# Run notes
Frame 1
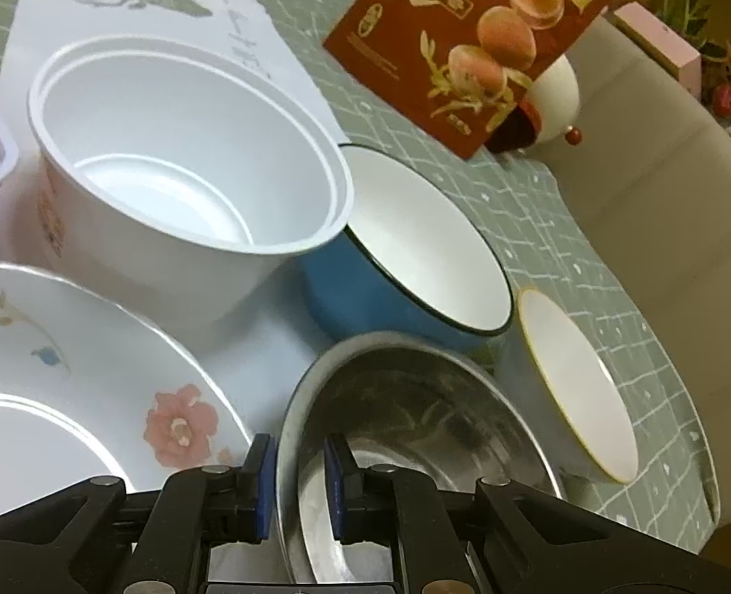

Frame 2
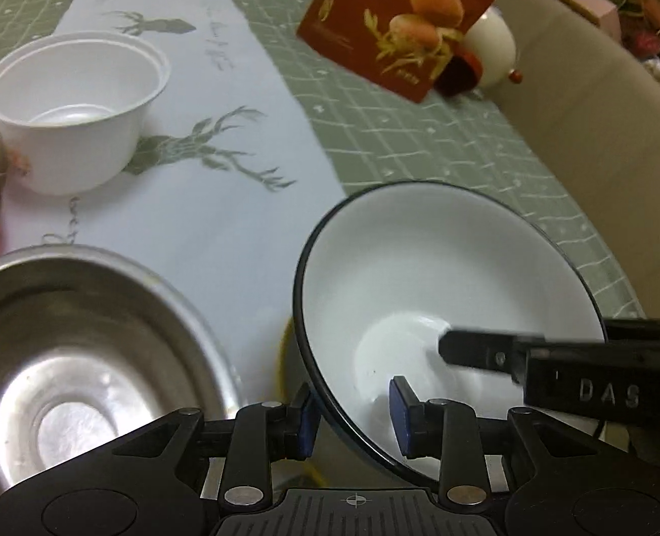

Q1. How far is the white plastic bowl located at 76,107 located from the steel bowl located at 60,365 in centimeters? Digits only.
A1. 24.6

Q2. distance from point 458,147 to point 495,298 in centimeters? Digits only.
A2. 41.1

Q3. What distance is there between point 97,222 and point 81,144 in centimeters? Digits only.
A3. 5.9

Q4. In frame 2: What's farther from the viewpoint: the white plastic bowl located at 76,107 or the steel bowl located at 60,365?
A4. white plastic bowl

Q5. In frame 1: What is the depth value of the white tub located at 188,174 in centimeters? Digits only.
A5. 28.1

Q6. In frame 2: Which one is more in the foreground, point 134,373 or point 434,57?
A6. point 134,373

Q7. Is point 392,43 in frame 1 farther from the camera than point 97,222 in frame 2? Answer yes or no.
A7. yes

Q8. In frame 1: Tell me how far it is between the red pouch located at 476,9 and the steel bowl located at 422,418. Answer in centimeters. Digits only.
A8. 53.5

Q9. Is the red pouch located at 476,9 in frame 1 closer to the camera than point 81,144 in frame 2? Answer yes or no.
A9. no

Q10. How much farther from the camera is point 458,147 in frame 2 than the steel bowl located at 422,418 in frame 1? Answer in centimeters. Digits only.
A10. 28.0

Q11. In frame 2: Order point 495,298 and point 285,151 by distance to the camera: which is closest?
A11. point 495,298

